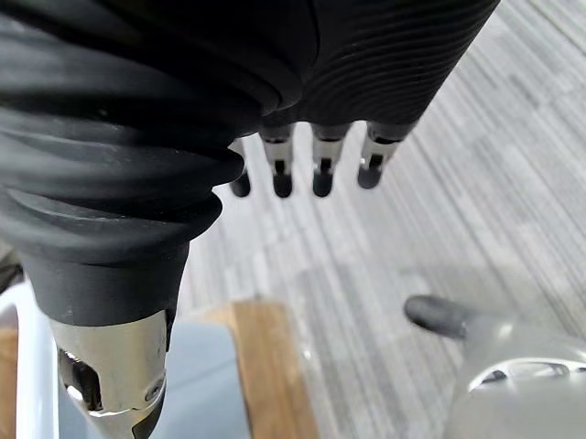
Comparing how far point (36,417) and the dark ribbed cover at (385,45) are from the camera, the nearer is the dark ribbed cover at (385,45).
Looking through the camera, point (190,388) is about 40.7 cm away.
The real-world distance between point (161,197) and the dark ribbed cover at (385,45) is approximately 5.6 cm.
